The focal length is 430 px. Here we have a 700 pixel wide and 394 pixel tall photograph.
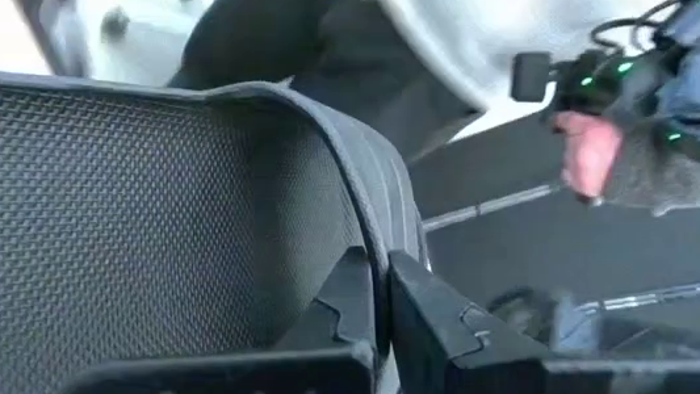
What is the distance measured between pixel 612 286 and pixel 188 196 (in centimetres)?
199.3

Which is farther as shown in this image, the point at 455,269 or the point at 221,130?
the point at 455,269

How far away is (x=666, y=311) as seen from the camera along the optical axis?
1.669 meters

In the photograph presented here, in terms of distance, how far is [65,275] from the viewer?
0.391 feet

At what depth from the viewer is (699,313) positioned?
162.2 centimetres

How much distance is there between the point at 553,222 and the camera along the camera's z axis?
1847 millimetres

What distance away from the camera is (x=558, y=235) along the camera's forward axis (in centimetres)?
183.9

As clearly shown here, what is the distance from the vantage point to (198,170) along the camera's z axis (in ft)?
0.471

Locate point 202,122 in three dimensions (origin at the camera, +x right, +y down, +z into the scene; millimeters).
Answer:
(-51, -25, 144)

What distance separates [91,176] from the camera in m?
0.124

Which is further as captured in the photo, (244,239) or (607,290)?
(607,290)

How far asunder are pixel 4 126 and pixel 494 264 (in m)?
2.035

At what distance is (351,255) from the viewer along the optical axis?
0.102m

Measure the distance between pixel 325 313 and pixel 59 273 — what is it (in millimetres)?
92

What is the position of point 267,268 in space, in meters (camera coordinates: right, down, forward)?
(-0.031, 0.027, 0.159)

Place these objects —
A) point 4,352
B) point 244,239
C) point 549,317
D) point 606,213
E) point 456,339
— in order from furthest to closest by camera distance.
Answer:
point 606,213, point 549,317, point 244,239, point 4,352, point 456,339

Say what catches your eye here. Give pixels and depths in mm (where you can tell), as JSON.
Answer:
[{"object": "textured sole", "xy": [116, 212], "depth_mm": 128}, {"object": "controller", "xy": [604, 76]}]

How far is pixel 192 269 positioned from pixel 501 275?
198.7 cm
